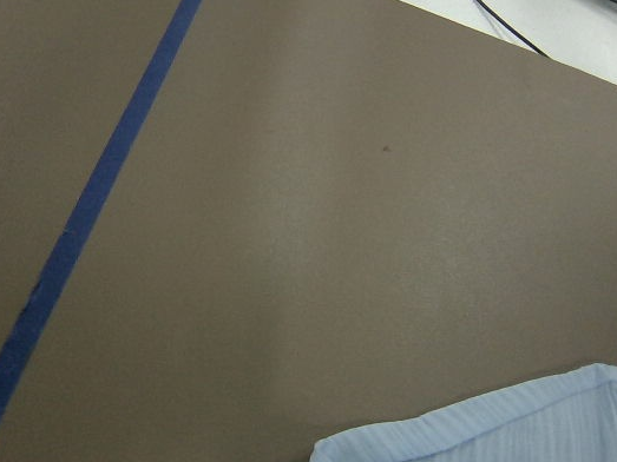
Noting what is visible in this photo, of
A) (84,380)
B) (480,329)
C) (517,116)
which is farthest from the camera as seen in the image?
(517,116)

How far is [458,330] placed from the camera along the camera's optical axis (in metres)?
0.25

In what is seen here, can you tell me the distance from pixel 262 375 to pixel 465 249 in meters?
0.12

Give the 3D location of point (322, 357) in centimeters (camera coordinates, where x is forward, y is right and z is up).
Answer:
(22.4, 0.6, -5.2)

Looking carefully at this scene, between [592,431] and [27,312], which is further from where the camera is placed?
[592,431]

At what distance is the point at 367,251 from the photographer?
252mm

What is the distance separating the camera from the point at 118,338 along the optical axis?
0.676 feet

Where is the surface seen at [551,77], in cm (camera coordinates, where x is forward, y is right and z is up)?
(34.5, 15.2, 9.7)

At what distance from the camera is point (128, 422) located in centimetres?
19.4

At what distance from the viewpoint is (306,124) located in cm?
27.7

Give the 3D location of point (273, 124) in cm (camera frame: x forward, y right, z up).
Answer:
(27.1, -1.7, 5.3)

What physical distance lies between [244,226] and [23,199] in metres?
0.09

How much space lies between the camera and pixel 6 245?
0.21m

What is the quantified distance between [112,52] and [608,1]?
1.858 feet

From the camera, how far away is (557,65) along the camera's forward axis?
352 millimetres

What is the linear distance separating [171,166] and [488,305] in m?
0.16

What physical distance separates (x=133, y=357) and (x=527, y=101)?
264mm

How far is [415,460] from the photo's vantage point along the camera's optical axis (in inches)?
8.41

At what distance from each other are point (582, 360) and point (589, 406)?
22mm

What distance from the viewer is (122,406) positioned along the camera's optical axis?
0.20 meters

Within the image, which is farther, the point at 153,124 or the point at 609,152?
the point at 609,152

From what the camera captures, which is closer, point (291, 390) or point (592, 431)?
point (291, 390)

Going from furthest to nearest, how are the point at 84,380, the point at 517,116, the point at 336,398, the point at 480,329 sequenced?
the point at 517,116, the point at 480,329, the point at 336,398, the point at 84,380
